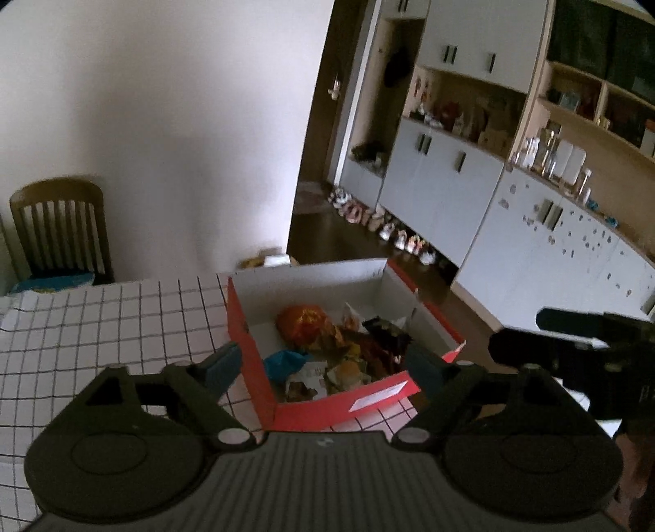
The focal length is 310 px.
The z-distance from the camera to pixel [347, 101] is 8.5 feet.
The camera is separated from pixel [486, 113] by 5.9 feet.
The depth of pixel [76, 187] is 2.4 feet.
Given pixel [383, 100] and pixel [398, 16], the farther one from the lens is pixel [383, 100].
